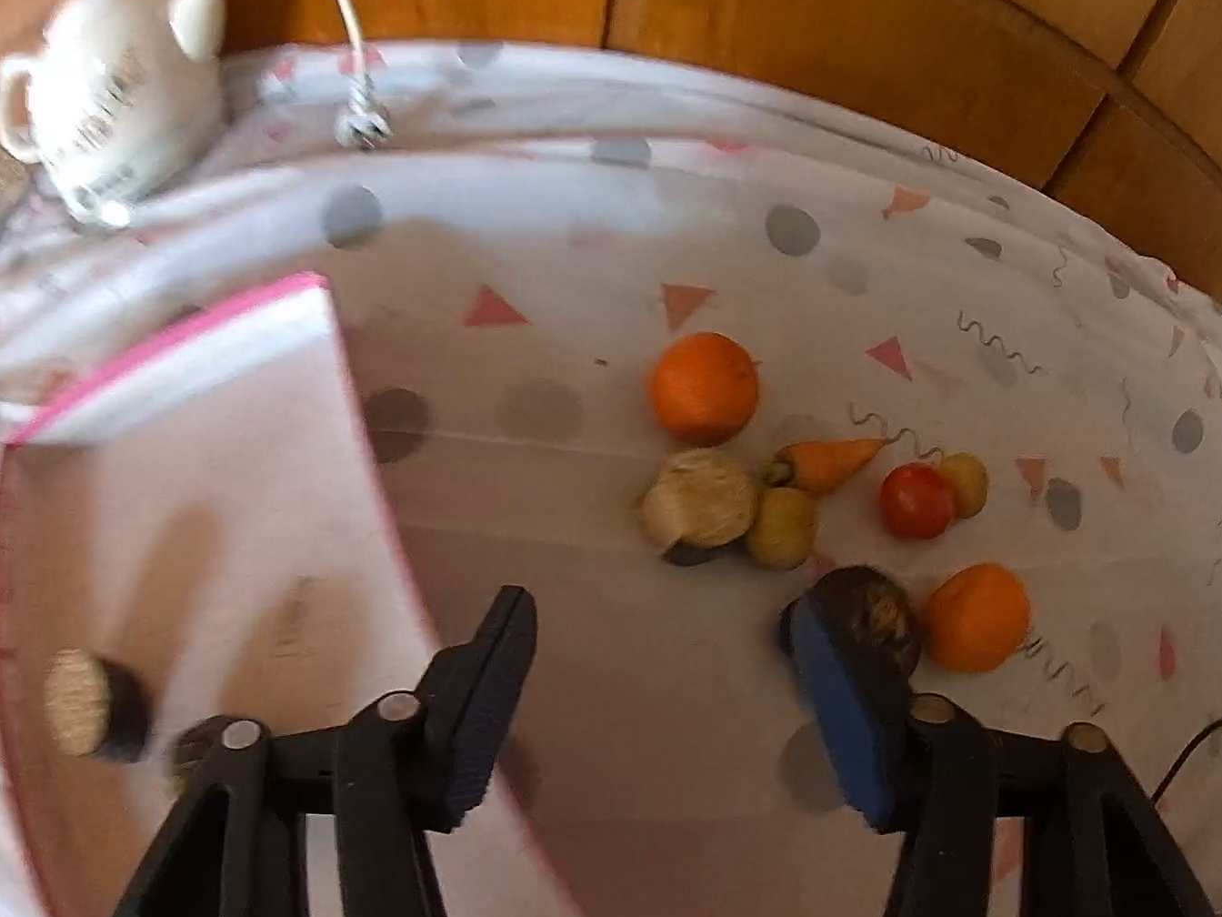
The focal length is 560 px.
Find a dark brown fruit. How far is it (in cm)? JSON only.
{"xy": [885, 612], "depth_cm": 15.8}
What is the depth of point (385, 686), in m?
0.136
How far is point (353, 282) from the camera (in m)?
0.209
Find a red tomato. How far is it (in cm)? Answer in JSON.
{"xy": [916, 501], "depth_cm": 19.2}
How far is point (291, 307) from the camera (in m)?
0.171
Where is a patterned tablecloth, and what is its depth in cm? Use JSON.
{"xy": [851, 252], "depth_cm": 28.1}
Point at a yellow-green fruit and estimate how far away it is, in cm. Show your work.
Pixel: (781, 529)
Opposite edges: (777, 570), (787, 485)
Span in pixels = √((787 - 777)² + (570 - 485)²) = 86 px
Real span ≈ 2.8 cm
Depth = focal length · real span / span in pixels = 560 · 2.8 / 86 = 18.2 cm
